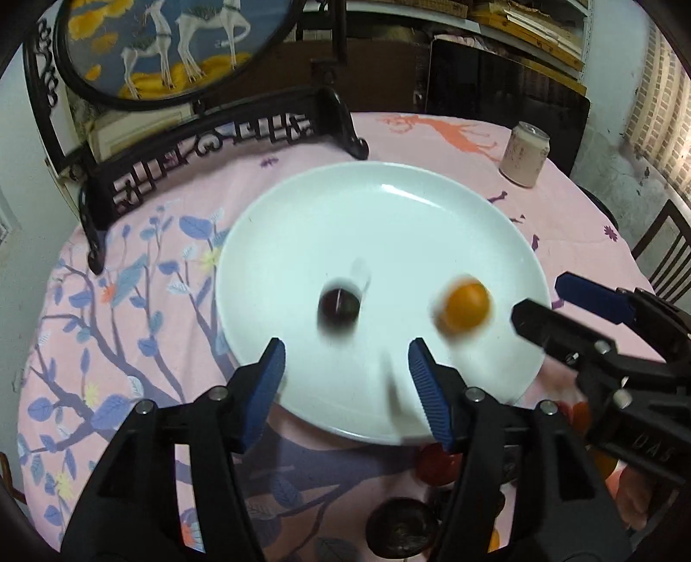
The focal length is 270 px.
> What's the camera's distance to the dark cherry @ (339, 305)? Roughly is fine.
Roughly 16 cm from the viewpoint.
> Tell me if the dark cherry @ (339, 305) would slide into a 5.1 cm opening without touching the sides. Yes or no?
Yes.
